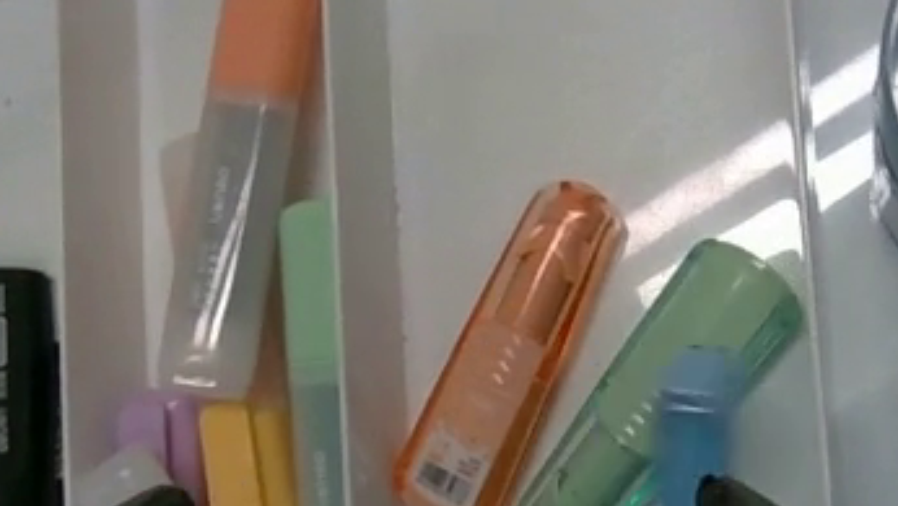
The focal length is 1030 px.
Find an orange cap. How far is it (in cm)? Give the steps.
Pixel: (271, 3)
Opposite edges: (221, 12), (319, 28)
Size in the image = √((319 − 221)² + (28 − 12)²) = 99 px
Actual size ≈ 2.5 cm
Distance = focal length × actual size / size in the image = 1030 × 2.5 / 99 = 26.0 cm
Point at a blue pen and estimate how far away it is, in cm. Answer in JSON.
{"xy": [696, 393], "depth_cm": 22.6}
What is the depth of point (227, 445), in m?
0.26
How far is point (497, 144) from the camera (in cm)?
25.4
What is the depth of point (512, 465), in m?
0.24
